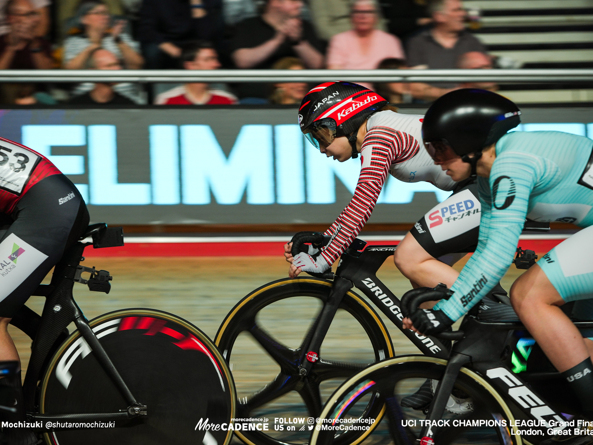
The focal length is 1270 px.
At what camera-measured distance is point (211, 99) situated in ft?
43.1

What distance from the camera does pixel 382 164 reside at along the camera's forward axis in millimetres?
5758

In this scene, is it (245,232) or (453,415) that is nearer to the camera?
(453,415)

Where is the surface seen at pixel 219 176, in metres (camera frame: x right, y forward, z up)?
(-0.79, 12.96, 0.46)

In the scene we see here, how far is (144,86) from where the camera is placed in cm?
1301

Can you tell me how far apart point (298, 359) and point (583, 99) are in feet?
26.1

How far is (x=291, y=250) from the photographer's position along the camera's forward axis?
19.4 feet

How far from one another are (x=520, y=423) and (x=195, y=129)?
877 centimetres

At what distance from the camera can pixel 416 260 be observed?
5.99m

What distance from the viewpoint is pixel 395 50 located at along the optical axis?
46.5 ft

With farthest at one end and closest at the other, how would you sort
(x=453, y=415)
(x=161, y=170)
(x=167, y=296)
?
(x=161, y=170), (x=167, y=296), (x=453, y=415)

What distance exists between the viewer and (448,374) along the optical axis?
4.49 metres

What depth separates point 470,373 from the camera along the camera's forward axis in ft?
14.7

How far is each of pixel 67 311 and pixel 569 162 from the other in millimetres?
2031

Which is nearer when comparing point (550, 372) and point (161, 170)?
point (550, 372)

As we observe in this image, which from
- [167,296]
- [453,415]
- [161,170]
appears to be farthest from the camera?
[161,170]

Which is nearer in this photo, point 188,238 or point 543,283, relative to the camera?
point 543,283

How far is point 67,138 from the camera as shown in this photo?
1280cm

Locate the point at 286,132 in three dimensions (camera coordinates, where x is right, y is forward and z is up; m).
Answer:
(-0.10, 12.99, 0.91)

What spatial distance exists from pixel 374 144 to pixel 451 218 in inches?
20.0

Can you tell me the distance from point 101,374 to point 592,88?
9.06 metres

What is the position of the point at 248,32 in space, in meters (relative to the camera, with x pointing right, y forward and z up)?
(-0.53, 14.26, 2.13)

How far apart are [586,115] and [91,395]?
8944 mm
